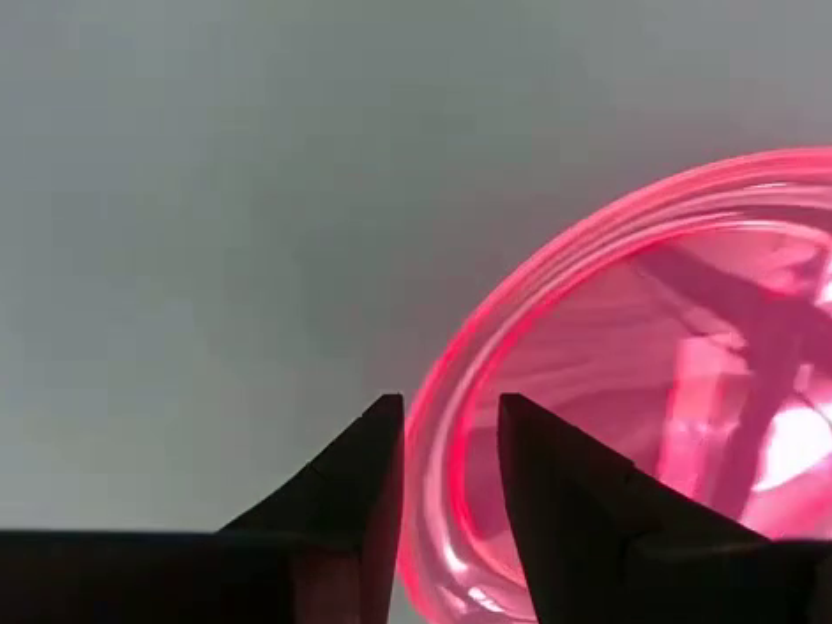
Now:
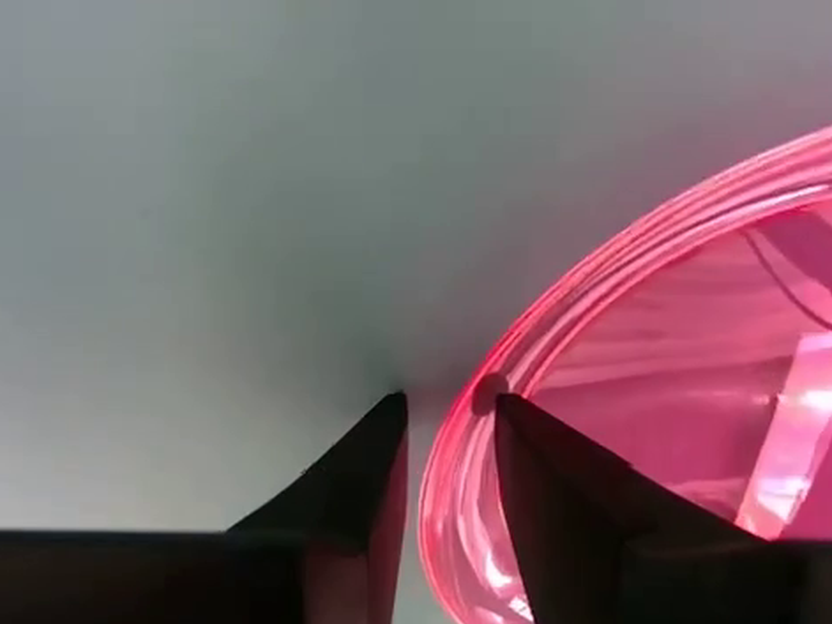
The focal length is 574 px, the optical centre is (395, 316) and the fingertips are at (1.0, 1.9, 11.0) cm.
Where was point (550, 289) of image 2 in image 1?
[483, 303]
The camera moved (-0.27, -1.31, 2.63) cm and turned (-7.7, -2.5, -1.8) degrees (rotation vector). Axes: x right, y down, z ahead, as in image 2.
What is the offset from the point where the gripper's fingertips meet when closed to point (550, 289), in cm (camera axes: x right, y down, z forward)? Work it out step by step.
Same point in image 1: (483, 303)
Lens distortion: small
Without the rotation = (483, 303) rotated by (7.7, 2.5, 1.8) degrees = (512, 228)
Parallax in y = 228 - 289 = -61 px
Pixels from centre = 228 - 316 = -88 px
Depth = (focal length · move down - pixels from centre · move ahead) / parallax = (574 · (-1.31) - (-88) · 2.63) / (-61) = (-751.94 - (-231.44)) / (-61) = -520.5 / (-61) = 8.5 cm
Right of the camera = (x - centre x) · depth / focal length = (550 - 395) · 8.5 / 574 = 2.3 cm
Down from the camera = (y - centre y) · depth / focal length = (289 - 316) · 8.5 / 574 = -0.4 cm
From the fingertips = (right, down, depth) - fingertips = (2.3, -0.4, 8.5) - (1.0, 1.9, 11.0) = (1.3, -2.3, -2.5) cm
Between the fingers? no
